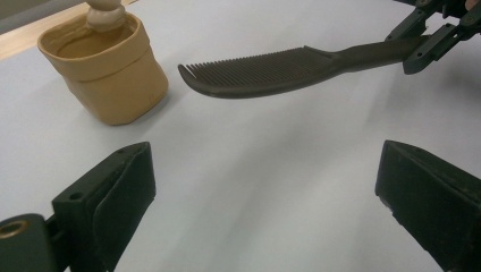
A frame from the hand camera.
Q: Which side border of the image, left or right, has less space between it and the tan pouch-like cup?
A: Left
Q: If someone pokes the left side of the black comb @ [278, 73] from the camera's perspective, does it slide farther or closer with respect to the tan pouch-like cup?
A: Farther
